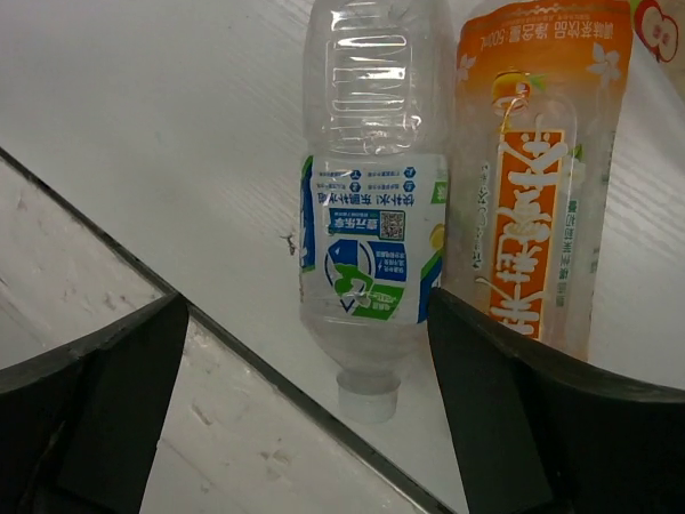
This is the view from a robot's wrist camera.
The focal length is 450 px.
Q1. If this camera image were flipped horizontally once, which side of the orange-labelled bottle at (537, 160) would the blue-labelled bottle at (371, 194) be on: right or left?
A1. Right

Q2. After rotating the frame by 180°, which direction from the blue-labelled bottle at (371, 194), left or right, would you look to find the orange-labelled bottle at (537, 160)?
A2. Left

